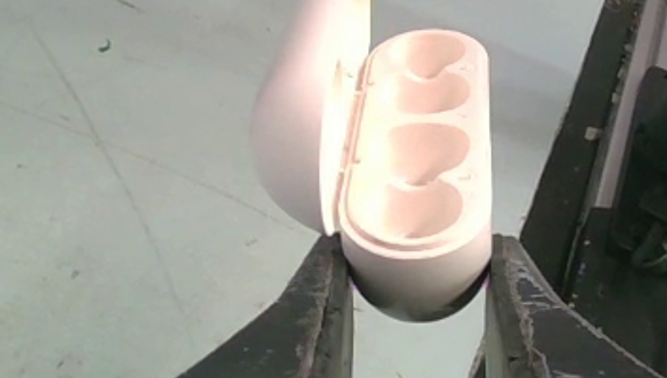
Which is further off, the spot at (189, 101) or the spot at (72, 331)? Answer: spot at (189, 101)
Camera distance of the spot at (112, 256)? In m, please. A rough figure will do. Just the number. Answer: 0.37
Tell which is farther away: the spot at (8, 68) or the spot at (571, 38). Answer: spot at (571, 38)
